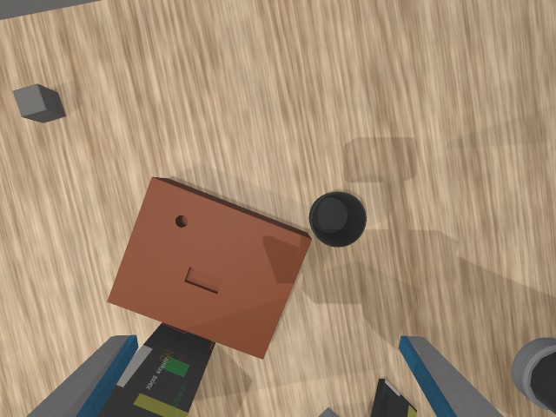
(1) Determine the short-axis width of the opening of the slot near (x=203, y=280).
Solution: 18 mm
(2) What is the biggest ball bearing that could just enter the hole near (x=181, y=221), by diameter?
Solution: 14 mm
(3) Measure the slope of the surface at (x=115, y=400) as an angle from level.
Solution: 90 deg
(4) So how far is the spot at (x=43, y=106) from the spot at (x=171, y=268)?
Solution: 234 mm
